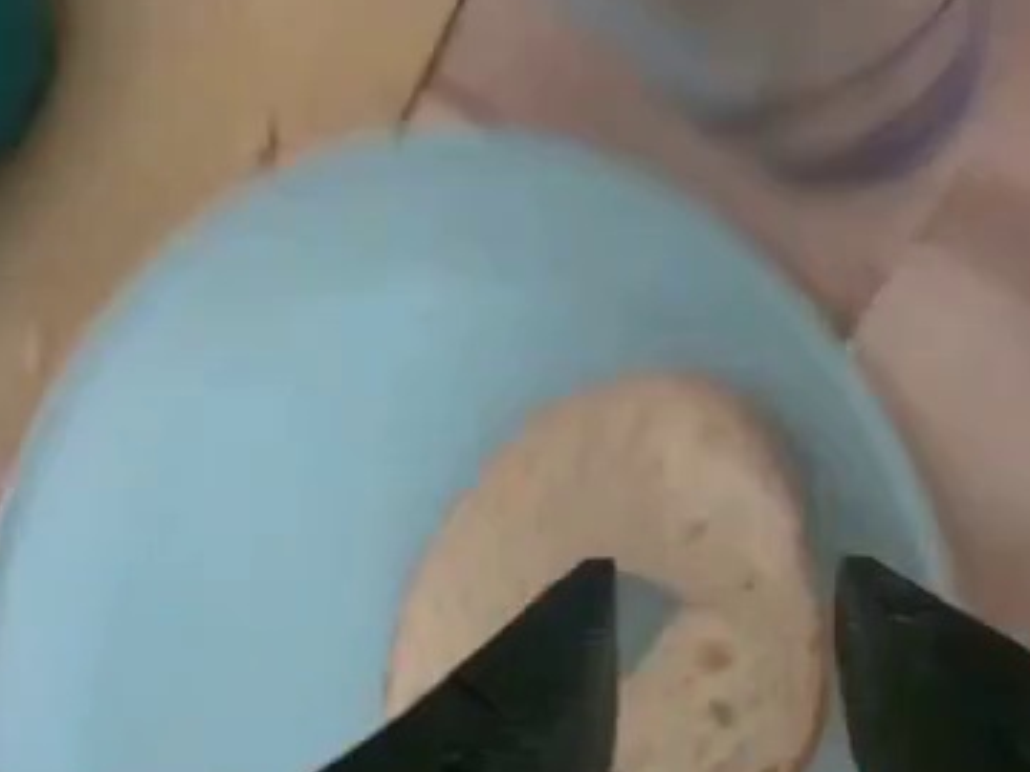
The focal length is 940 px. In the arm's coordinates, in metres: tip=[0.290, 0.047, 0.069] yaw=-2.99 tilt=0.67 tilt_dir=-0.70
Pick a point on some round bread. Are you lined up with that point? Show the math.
Round bread: pixel (635, 480)
Where the gripper would land if lowered straight down: (906, 597)
Gap right in the image ≈ -0.045 m
Gap up in the image ≈ 0.022 m
Image right, in the arm's axes = (cos(yaw), sin(yaw)) = (cos(-2.99), sin(-2.99)) = (-0.989, -0.151)
Image up, in the arm's axes = (-sin(yaw), cos(yaw)) = (0.151, -0.989)
Move = gap right * image right + gap up * image up = -0.045 * (-0.989, -0.151) + 0.022 * (0.151, -0.989) = (0.048, -0.015) m
Goal = tip + move = (0.290, 0.047) + (0.048, -0.015) = (0.338, 0.032) m
Length of the move = sqrt(0.048^2 + (-0.015)^2) = 0.050 m
Lined up (within 0.02 m)? 0.050 >= 0.02, so no
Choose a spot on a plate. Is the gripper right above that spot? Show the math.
Plate: pixel (449, 276)
Where the gripper would land if lowered straight down: (906, 597)
Gap right in the image ≈ -0.108 m
Gap up in the image ≈ 0.076 m
Image right, in the arm's axes = (cos(yaw), sin(yaw)) = (cos(-2.99), sin(-2.99)) = (-0.989, -0.151)
Image up, in the arm's axes = (-sin(yaw), cos(yaw)) = (0.151, -0.989)
Move = gap right * image right + gap up * image up = -0.108 * (-0.989, -0.151) + 0.076 * (0.151, -0.989) = (0.118, -0.059) m
Goal = tip + move = (0.290, 0.047) + (0.118, -0.059) = (0.408, -0.012) m
Length of the move = sqrt(0.118^2 + (-0.059)^2) = 0.132 m
Lined up (within 0.02 m)? 0.132 >= 0.02, so no
